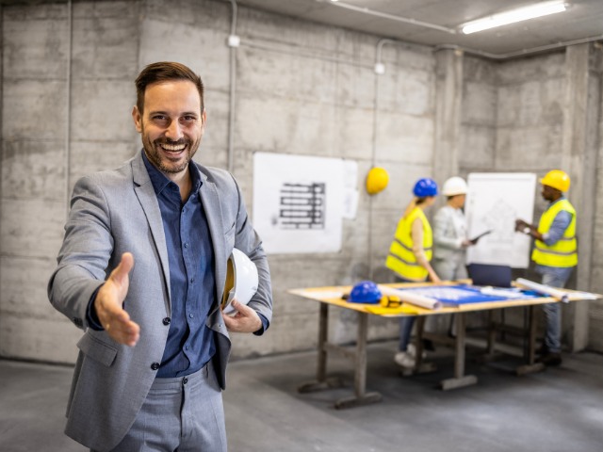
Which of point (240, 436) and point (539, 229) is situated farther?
point (539, 229)

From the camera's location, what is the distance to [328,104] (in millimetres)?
6313

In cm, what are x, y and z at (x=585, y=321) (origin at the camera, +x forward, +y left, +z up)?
(661, -325, -109)

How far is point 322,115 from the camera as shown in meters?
6.26

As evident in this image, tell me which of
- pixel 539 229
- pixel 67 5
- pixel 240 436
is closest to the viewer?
pixel 240 436

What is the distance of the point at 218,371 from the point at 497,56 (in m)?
6.87

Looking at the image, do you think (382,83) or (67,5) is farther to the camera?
(382,83)

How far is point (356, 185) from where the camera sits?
6552mm

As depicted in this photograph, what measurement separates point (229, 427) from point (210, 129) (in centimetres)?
277

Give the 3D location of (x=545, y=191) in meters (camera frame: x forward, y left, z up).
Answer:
(6.21, -2.61, 0.37)

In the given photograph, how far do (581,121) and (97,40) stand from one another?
5140 millimetres

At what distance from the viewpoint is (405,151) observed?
22.8 feet

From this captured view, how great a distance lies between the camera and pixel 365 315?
14.8ft

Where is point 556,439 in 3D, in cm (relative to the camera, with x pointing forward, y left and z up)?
(405, -179, -150)

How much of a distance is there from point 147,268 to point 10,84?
16.1 ft

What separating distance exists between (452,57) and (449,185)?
5.84ft

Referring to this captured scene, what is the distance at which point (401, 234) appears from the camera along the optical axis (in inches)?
229

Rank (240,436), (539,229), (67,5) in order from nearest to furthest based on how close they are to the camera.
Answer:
1. (240,436)
2. (67,5)
3. (539,229)

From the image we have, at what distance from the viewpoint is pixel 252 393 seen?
4829mm

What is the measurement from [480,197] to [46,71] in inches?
194

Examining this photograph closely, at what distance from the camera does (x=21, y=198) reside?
215 inches

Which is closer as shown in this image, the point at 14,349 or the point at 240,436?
the point at 240,436

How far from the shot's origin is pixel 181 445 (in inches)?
60.9
